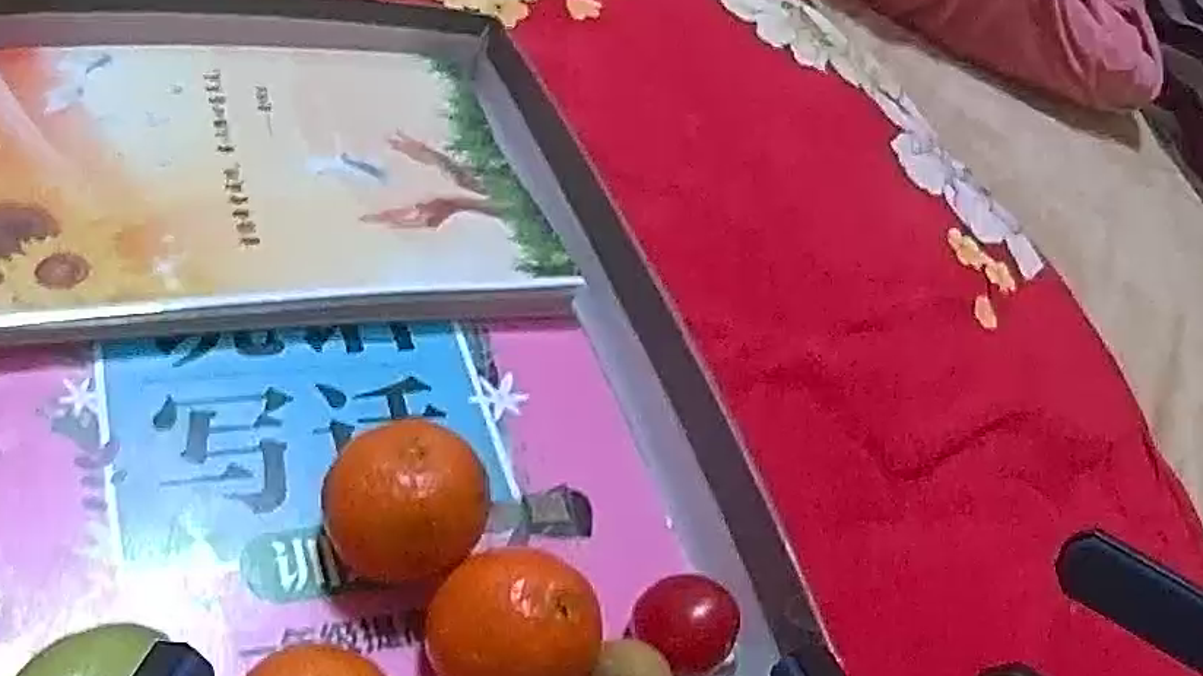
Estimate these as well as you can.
Prompt: Wider than 5 centimetres? I mean the cherry tomato @ (x=683, y=616). Return a boolean.
Response: false

Prompt: Need depth of the orange @ (x=514, y=616) from the camera.
Response: about 19.9 centimetres

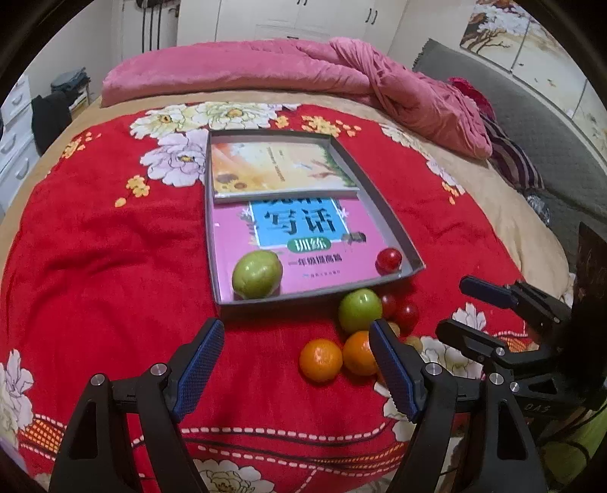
Prompt: Wider than 8 centimetres? I mean the green fruit @ (x=258, y=272). Return a boolean.
Response: false

Prompt: Need depth of the cherry tomato @ (x=389, y=302) from the camera.
Response: about 23.0 centimetres

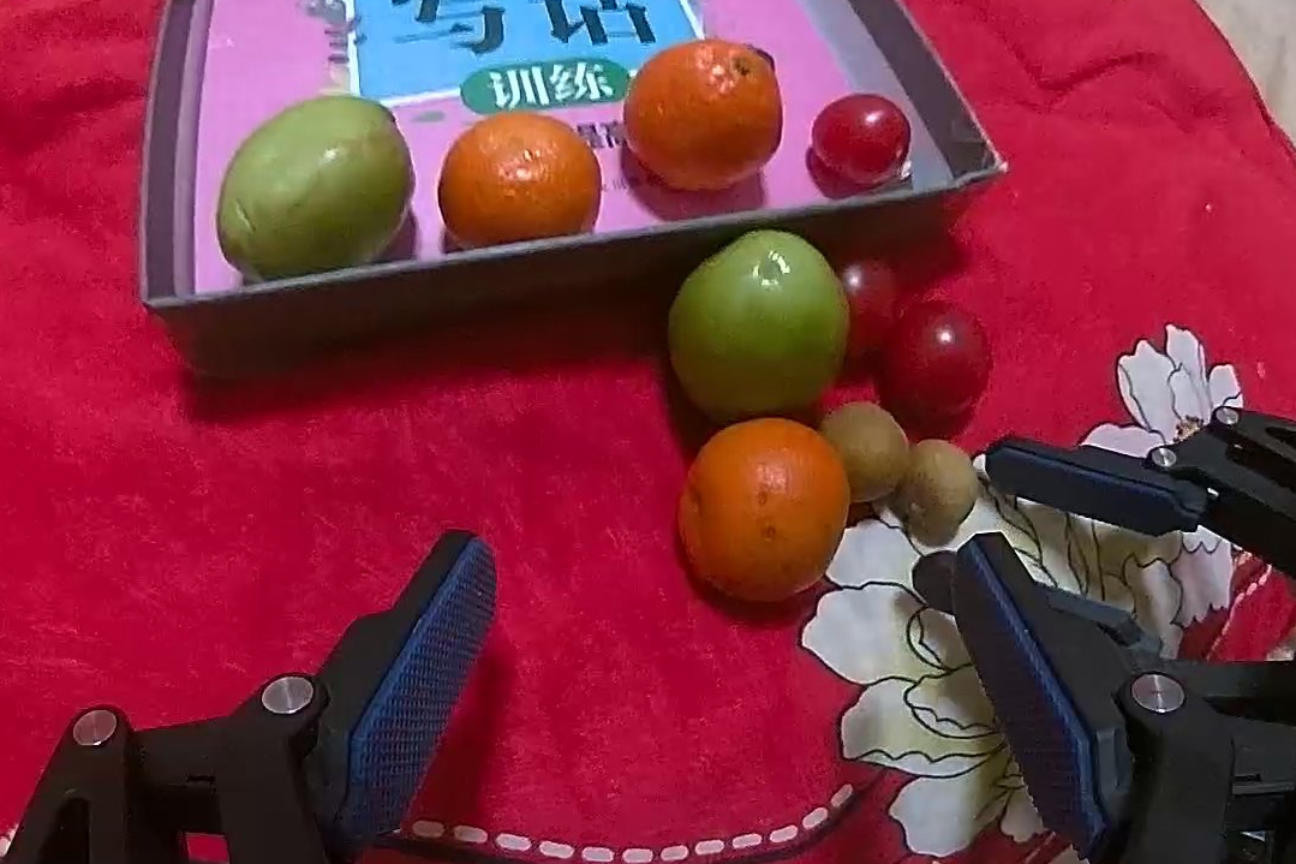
Prompt: Need depth of the green fruit @ (x=756, y=329) from the camera.
Response: about 15.8 centimetres

